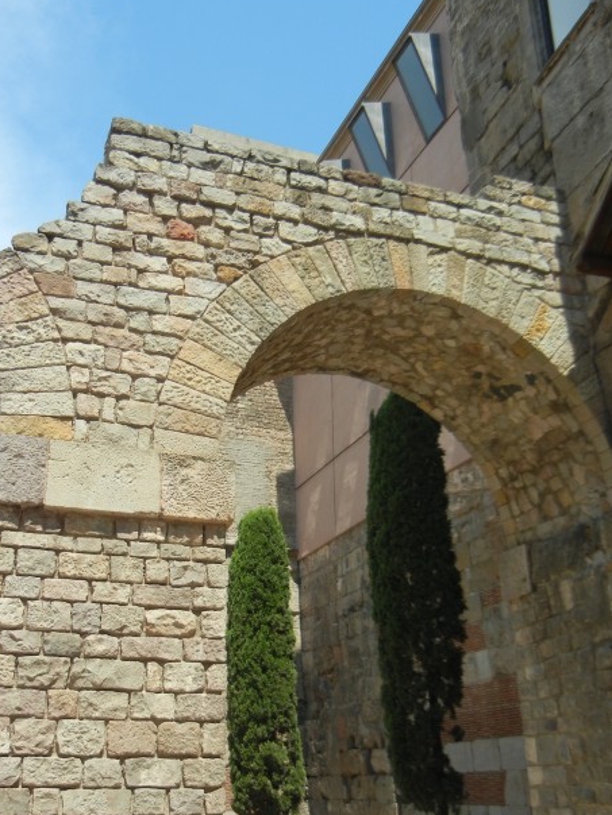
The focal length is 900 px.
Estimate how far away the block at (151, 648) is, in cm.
567.6
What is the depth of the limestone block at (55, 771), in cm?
482.2
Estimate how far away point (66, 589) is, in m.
5.629
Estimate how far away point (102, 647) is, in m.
5.574
